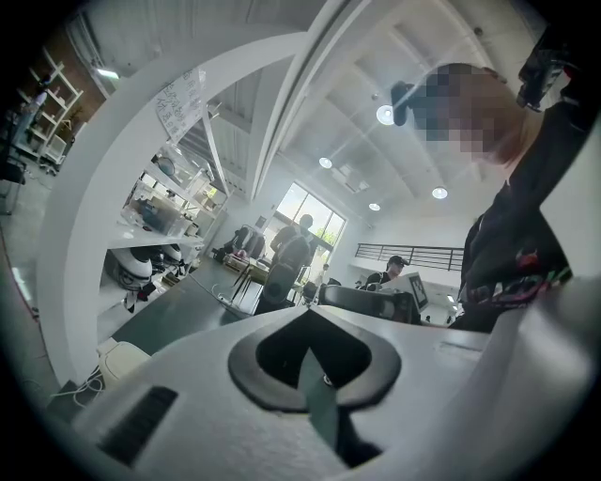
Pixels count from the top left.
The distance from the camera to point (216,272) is 123 in.
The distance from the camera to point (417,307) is 6 in.
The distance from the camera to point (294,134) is 186 in.
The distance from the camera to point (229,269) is 156 in.
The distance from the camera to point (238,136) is 94 in.
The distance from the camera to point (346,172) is 217 in.
